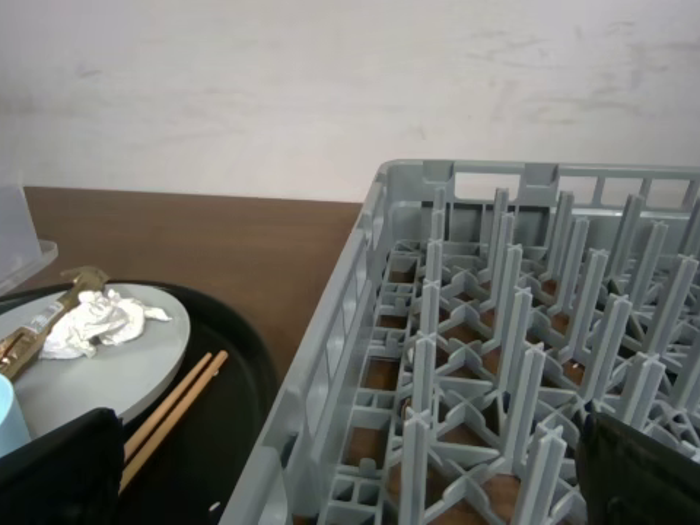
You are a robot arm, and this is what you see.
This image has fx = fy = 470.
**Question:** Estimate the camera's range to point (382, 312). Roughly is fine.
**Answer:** 0.40m

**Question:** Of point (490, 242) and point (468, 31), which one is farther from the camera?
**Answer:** Point (468, 31)

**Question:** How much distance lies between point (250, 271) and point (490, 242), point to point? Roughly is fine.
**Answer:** 0.24m

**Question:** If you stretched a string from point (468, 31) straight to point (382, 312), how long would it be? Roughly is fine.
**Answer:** 0.34m

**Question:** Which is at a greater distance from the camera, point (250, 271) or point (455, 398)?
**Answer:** Point (250, 271)

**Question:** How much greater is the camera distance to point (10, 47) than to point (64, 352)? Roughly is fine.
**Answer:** 0.28m

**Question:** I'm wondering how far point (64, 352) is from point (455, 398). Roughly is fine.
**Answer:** 0.29m

